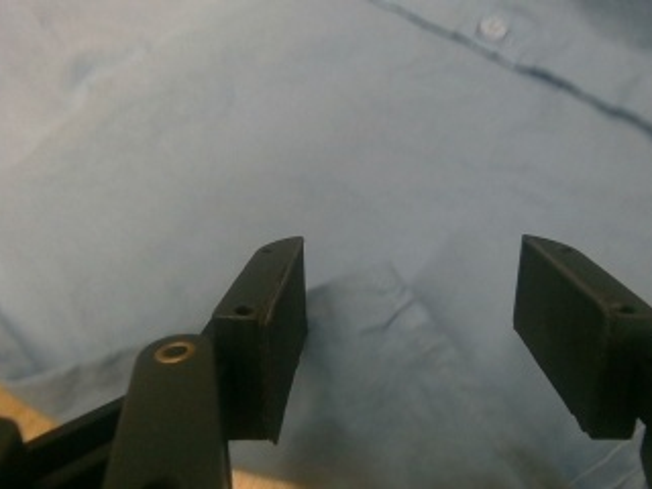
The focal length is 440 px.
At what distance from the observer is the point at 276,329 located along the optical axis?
75 millimetres

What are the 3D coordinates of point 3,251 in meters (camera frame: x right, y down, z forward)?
(-0.106, 0.002, 0.154)

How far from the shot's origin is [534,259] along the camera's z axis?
0.088m

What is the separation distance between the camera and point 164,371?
0.061 m

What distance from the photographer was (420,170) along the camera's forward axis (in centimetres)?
15.3

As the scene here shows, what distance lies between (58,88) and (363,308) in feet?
0.527

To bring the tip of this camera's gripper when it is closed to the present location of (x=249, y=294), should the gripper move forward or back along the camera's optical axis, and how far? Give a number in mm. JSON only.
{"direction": "back", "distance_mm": 34}

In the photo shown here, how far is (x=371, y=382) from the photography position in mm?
102

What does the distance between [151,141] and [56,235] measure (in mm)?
46

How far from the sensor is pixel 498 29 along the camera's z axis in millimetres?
185

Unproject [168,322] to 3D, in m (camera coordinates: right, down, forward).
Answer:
(-0.045, 0.023, 0.132)

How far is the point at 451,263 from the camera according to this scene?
135 mm

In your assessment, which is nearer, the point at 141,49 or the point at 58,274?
the point at 58,274

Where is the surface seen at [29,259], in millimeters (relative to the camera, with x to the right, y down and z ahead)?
(-96, 5, 151)

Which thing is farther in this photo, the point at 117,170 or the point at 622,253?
the point at 117,170

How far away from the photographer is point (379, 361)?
107 millimetres

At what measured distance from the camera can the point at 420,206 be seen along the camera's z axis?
14.6cm

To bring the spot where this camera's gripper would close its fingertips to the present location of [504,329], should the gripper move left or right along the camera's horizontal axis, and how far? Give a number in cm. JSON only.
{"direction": "right", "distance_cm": 2.7}

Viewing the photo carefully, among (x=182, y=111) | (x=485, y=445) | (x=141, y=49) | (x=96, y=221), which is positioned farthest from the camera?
(x=141, y=49)

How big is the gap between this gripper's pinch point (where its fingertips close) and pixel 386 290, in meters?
0.023

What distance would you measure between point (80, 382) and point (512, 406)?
4.30 inches

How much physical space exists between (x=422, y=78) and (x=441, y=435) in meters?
0.136

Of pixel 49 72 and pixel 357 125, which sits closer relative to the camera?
pixel 357 125

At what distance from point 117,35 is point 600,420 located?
22.8 cm

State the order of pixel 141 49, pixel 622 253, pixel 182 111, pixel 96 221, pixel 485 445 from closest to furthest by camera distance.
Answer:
pixel 485 445
pixel 622 253
pixel 96 221
pixel 182 111
pixel 141 49

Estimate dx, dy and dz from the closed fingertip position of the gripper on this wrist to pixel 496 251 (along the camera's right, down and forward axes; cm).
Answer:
(3.4, -0.4, 2.5)

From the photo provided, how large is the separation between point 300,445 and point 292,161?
9.7 cm
